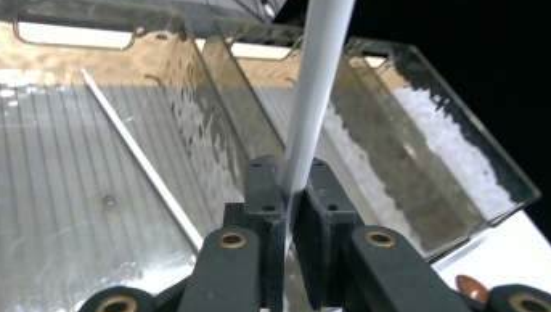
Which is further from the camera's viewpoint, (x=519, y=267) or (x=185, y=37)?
(x=519, y=267)

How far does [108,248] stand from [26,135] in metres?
0.103

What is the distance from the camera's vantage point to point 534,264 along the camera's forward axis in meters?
0.486

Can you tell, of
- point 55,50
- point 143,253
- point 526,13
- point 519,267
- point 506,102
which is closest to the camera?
point 143,253

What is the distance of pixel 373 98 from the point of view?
1.214 ft

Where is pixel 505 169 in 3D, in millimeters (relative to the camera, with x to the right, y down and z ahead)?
(288, 17, 452)

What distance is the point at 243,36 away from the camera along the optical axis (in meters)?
0.347

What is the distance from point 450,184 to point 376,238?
32.4cm

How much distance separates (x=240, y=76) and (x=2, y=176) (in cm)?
18.3

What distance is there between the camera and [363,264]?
0.065 metres

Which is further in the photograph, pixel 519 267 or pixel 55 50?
pixel 519 267

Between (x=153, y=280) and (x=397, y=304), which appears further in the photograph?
(x=153, y=280)

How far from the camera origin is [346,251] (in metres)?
0.077

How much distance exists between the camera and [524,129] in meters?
0.984

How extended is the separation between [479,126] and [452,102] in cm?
4.8

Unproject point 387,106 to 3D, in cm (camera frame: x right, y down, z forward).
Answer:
(12.6, -5.5, 40.0)

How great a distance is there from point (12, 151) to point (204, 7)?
4.770 ft

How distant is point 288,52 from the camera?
402 millimetres

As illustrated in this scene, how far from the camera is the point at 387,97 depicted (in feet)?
1.323

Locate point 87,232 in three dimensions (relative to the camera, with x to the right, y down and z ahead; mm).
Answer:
(-125, 51, 223)

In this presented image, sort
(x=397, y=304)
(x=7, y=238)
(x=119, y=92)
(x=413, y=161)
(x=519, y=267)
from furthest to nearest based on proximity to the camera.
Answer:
(x=519, y=267) → (x=413, y=161) → (x=119, y=92) → (x=7, y=238) → (x=397, y=304)

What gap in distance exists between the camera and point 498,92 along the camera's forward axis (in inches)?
39.87

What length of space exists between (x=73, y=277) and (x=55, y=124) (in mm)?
119
